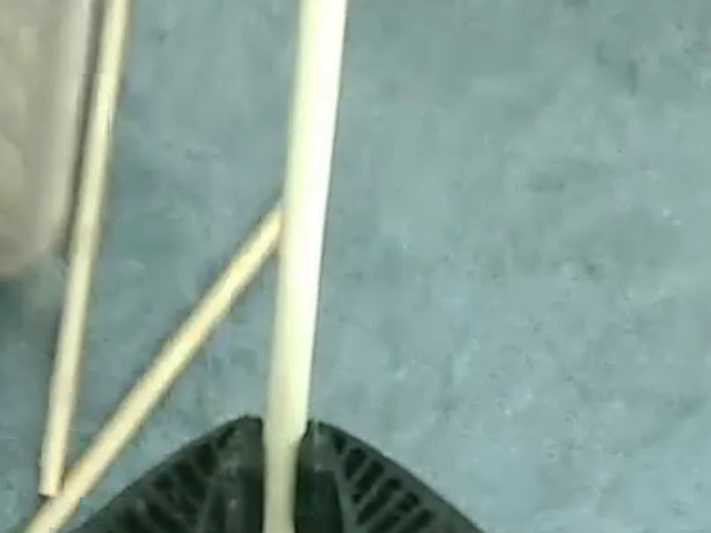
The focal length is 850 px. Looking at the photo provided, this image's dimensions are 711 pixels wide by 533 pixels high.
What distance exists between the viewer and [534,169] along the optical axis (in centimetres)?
24.7

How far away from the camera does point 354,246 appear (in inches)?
9.30

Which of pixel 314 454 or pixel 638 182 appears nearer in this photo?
pixel 314 454

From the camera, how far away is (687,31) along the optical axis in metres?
0.262

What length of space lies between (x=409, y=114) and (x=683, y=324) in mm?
97

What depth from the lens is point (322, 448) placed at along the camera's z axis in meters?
0.119

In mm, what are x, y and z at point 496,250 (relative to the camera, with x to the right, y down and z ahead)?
(40, -4, 240)

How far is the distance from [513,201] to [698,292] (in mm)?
58

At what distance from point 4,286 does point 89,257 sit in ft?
0.076

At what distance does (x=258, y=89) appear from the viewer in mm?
243

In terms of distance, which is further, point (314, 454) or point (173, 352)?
point (173, 352)

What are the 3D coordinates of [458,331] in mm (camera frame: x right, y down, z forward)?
(28, 18, 235)

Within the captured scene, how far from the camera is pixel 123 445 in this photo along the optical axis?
219 millimetres

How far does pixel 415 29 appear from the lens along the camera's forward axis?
25.2 cm

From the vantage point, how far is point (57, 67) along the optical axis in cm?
22.8

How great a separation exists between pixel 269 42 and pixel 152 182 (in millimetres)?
53

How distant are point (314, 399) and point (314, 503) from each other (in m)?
0.111

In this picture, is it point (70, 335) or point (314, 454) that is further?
point (70, 335)

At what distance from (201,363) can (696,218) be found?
147mm

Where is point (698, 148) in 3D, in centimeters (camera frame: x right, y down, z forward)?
(10.1, -3.5, 25.4)

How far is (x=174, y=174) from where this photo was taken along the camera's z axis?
23.6 cm
